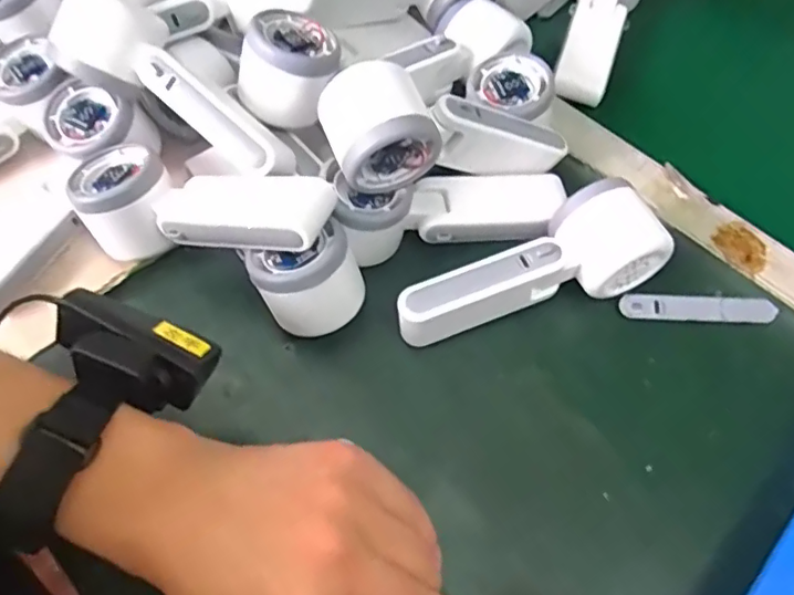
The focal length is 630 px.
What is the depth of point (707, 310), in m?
0.387
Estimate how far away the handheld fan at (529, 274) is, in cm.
37.6
